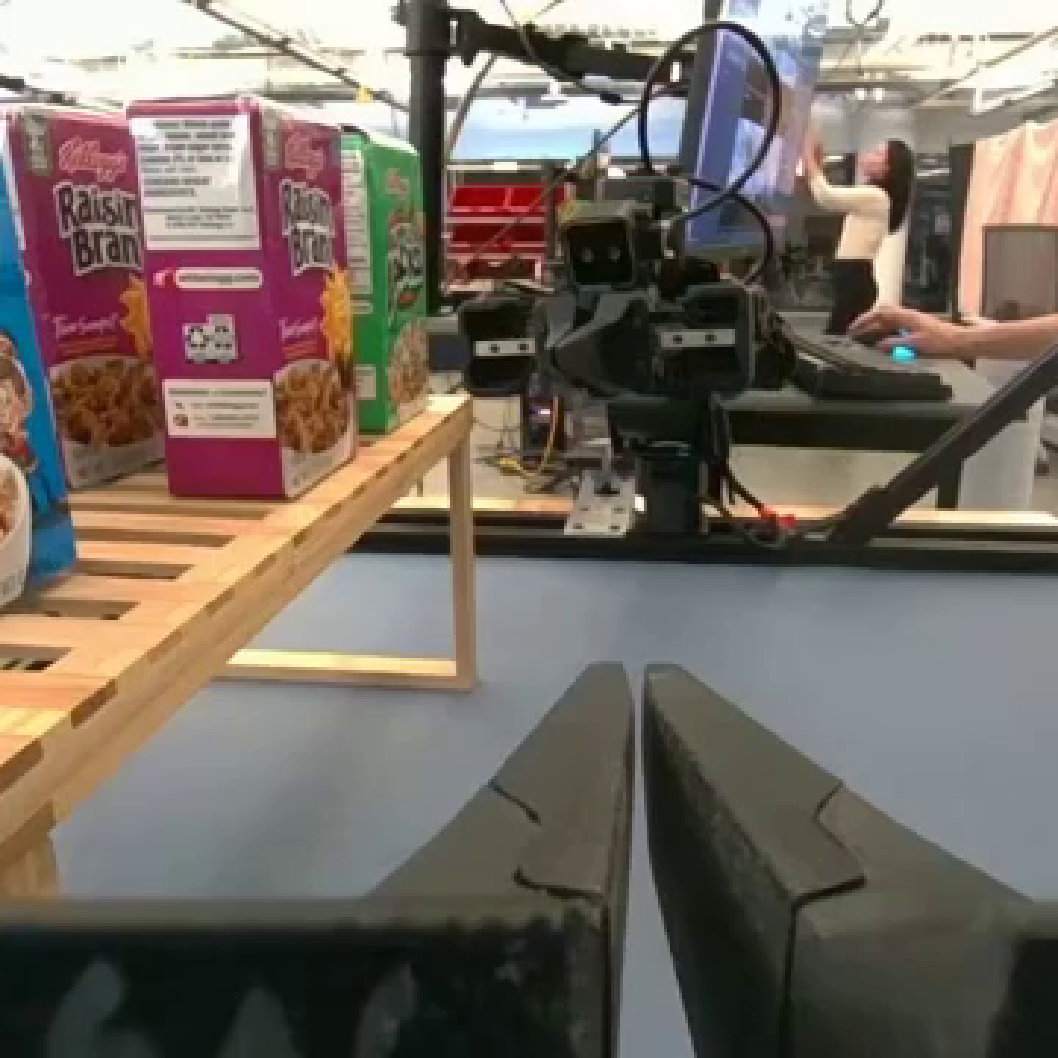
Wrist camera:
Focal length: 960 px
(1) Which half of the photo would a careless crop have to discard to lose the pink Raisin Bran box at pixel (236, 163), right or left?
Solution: left
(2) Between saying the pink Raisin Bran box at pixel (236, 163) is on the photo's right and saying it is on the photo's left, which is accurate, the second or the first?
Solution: the second
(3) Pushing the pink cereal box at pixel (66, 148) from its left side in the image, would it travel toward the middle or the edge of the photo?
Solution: the middle
